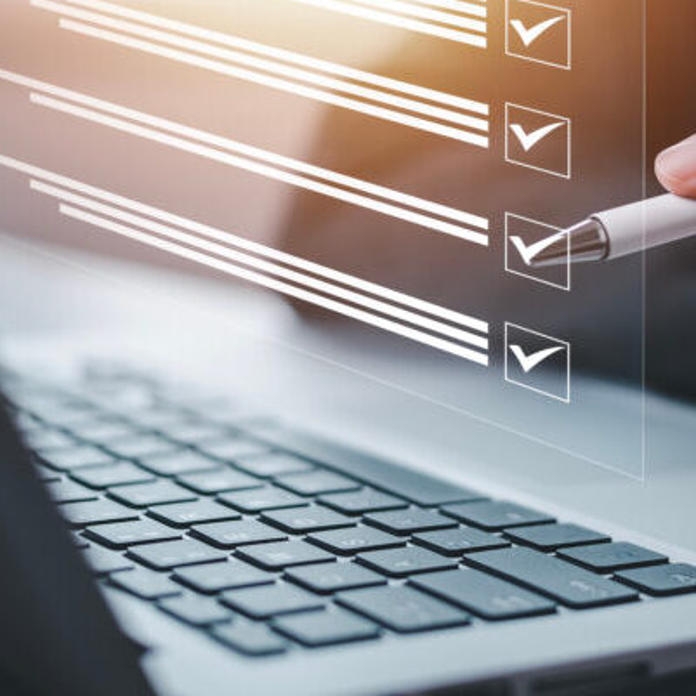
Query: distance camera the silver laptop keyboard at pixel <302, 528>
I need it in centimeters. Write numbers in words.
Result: Forty-six centimetres
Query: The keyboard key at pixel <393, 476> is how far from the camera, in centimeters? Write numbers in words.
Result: Fifty-one centimetres
